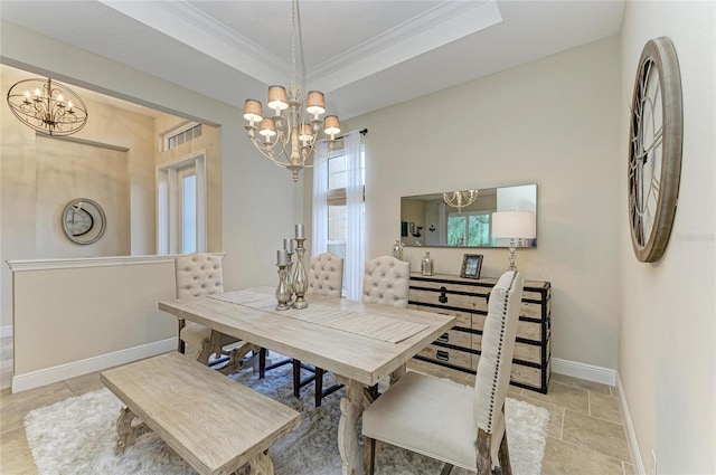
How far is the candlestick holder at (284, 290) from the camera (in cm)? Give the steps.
Opposite edges: (283, 265), (283, 310)
Physical span ≈ 33.1 cm
Span in the image = 310 - 265 = 45 px
Focal length ≈ 300 px
Distance = focal length · physical span / span in the image = 300 · 33.1 / 45 = 220.7 cm
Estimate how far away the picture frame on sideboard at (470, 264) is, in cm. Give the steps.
Opposite edges: (474, 253), (469, 278)
Physical span ≈ 25.5 cm
Span in the image = √((474 - 469)² + (278 - 253)²) = 25 px
Distance = focal length · physical span / span in the image = 300 · 25.5 / 25 = 306.0 cm
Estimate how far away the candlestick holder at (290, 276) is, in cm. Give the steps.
Opposite edges: (290, 250), (290, 302)
Physical span ≈ 39.3 cm
Span in the image = 302 - 250 = 52 px
Distance = focal length · physical span / span in the image = 300 · 39.3 / 52 = 226.7 cm
